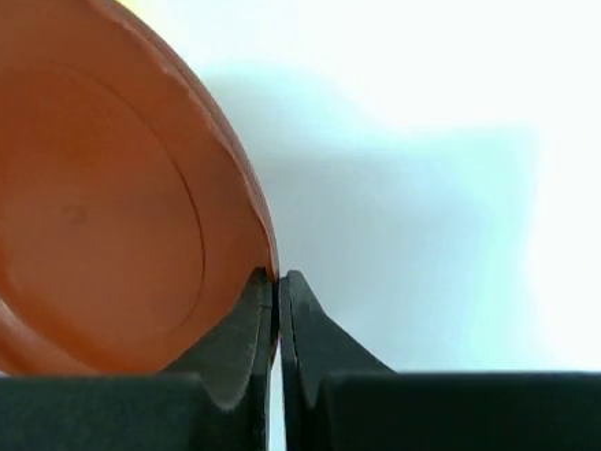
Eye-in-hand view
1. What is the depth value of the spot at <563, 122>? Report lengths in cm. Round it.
28 centimeters
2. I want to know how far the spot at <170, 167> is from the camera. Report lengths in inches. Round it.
6 inches
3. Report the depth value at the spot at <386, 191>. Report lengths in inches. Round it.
12 inches
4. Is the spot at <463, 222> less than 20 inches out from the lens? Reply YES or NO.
YES
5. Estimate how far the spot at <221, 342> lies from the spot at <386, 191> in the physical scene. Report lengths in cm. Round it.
23 centimeters
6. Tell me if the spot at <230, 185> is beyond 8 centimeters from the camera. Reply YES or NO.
YES
